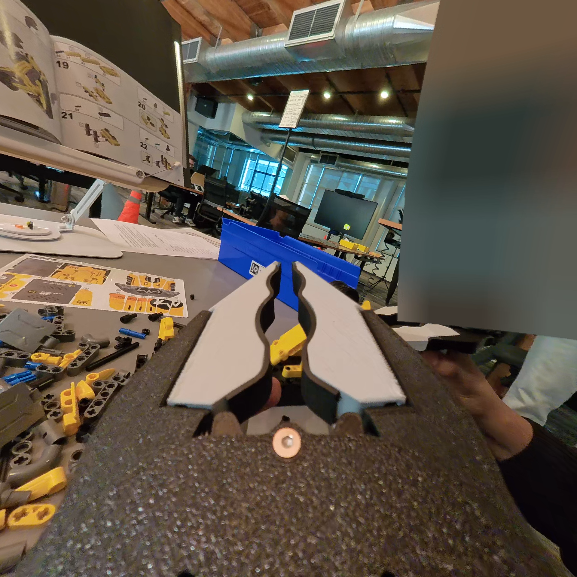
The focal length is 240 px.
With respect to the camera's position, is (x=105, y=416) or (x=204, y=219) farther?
(x=204, y=219)

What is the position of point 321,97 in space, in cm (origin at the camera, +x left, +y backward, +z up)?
(-64.7, -471.9, 372.9)

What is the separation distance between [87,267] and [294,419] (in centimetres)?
34.4

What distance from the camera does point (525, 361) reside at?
1.204 m

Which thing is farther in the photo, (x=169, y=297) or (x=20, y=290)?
(x=169, y=297)

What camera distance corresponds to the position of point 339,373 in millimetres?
71

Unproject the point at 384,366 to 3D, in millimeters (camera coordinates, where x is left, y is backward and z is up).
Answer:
(-29, -73, -24)

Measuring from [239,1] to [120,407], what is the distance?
5.490 m

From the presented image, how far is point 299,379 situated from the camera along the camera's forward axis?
0.752 ft

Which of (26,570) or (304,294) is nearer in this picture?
(26,570)

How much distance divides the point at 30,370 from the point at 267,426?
0.176m

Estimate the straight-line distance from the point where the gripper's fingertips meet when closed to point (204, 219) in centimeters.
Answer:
449.1

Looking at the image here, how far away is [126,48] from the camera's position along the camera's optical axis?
0.352 meters

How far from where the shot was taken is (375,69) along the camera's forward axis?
354.7 centimetres

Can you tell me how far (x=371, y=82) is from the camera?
12.629 ft

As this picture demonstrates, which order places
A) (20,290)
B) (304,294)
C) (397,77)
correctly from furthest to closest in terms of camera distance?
(397,77), (20,290), (304,294)

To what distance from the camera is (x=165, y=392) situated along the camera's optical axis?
66 millimetres

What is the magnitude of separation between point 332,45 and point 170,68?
118.68 inches

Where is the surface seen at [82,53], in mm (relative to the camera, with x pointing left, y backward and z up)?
(256, -302, 294)

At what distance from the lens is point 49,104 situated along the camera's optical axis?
27.0 cm

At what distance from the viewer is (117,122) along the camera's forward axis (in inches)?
13.39

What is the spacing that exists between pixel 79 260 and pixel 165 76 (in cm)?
33.7

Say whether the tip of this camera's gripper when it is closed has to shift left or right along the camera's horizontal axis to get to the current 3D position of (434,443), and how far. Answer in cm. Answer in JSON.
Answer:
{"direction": "right", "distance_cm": 3.4}

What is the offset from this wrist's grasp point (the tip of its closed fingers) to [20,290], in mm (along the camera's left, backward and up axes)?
(273, -94, -16)

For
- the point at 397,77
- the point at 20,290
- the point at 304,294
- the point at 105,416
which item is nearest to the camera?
the point at 105,416

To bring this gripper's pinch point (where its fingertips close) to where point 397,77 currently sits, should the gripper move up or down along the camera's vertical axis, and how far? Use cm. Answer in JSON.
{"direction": "up", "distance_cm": 307.4}

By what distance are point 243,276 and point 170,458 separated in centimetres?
50.0
